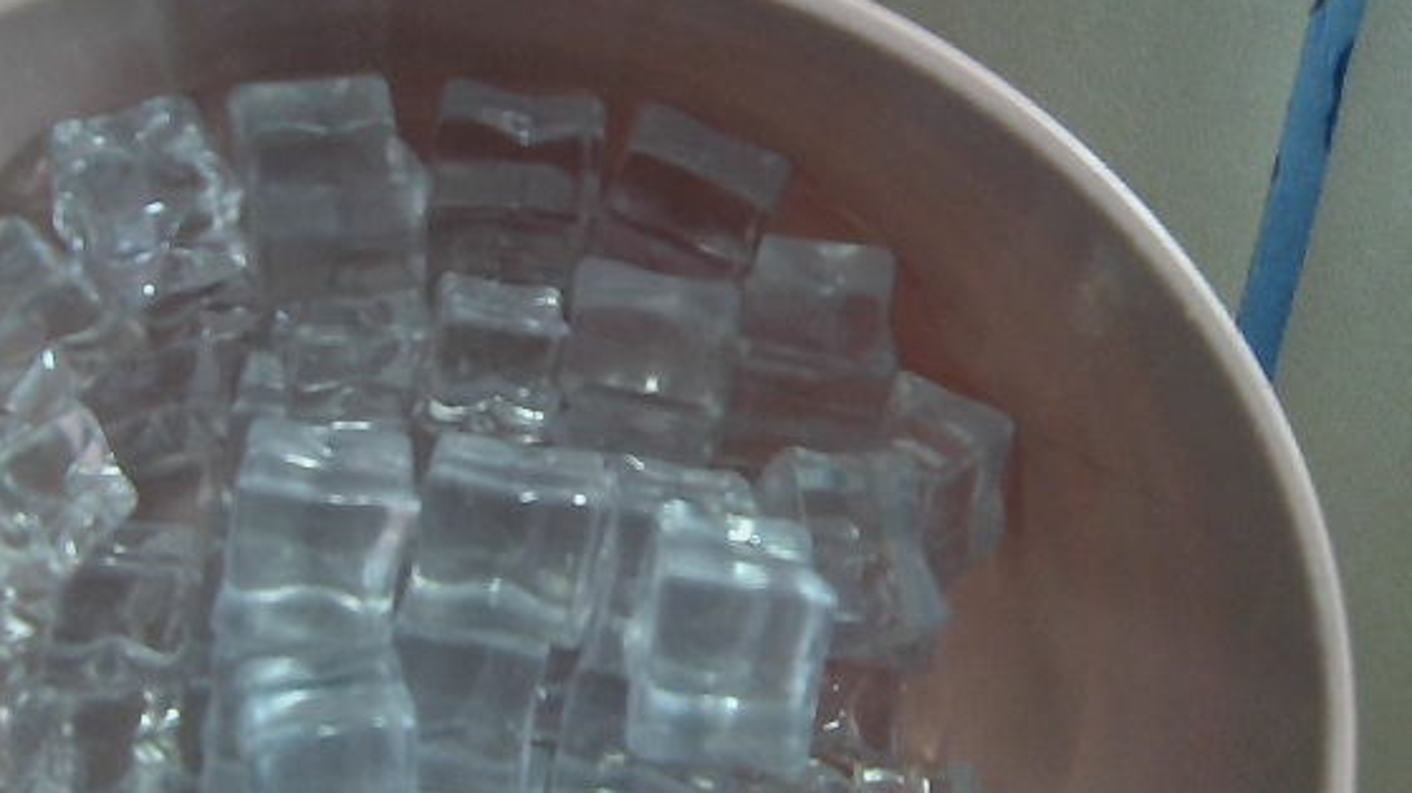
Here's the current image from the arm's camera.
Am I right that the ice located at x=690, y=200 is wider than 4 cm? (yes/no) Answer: No.
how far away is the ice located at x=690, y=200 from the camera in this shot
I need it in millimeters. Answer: Around 161 mm.
